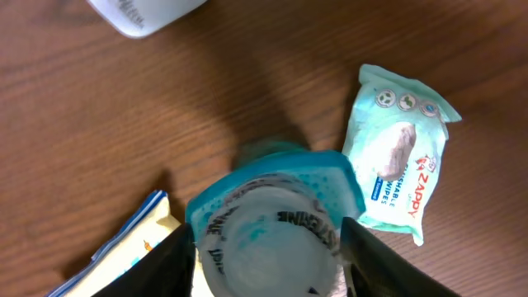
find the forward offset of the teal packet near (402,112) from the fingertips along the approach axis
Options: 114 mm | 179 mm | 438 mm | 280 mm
114 mm
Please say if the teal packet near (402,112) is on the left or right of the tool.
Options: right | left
right
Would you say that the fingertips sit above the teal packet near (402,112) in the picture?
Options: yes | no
no
